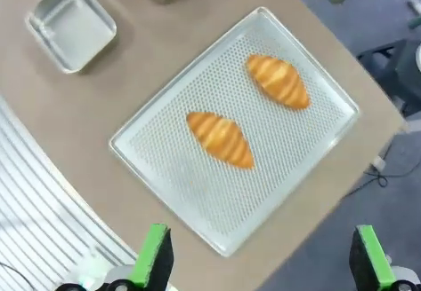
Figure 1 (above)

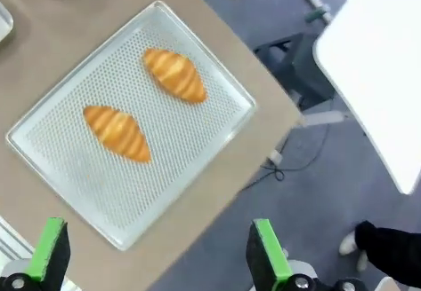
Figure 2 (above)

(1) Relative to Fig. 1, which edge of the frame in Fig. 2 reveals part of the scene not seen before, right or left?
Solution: Right.
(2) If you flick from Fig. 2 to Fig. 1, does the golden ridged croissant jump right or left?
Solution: Right.
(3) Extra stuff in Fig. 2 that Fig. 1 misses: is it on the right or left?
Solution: Right.
